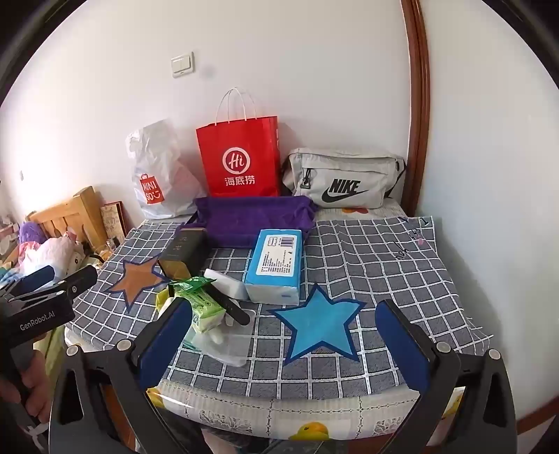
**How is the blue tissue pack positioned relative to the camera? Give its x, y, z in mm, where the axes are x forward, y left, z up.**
[351, 19, -69]

